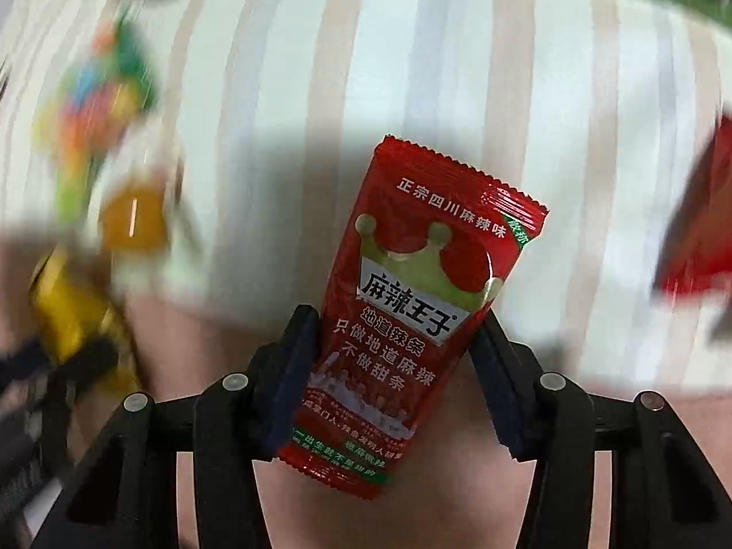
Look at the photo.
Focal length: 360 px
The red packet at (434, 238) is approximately 4.3 centimetres in width.
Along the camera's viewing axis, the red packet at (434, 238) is 8.9 centimetres out.
